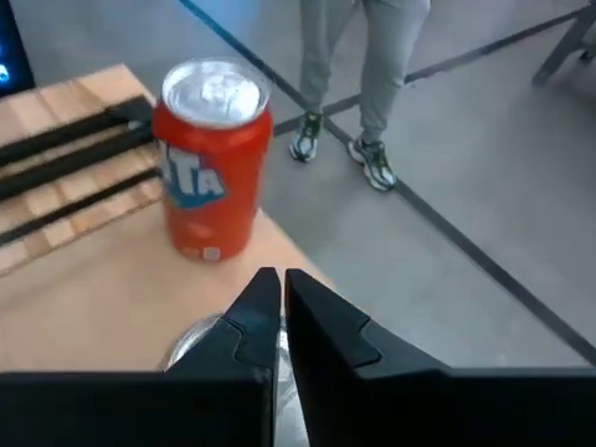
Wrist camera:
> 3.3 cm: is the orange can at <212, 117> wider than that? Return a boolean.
True
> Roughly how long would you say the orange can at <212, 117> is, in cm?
12.7 cm.
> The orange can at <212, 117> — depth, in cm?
19.6 cm.
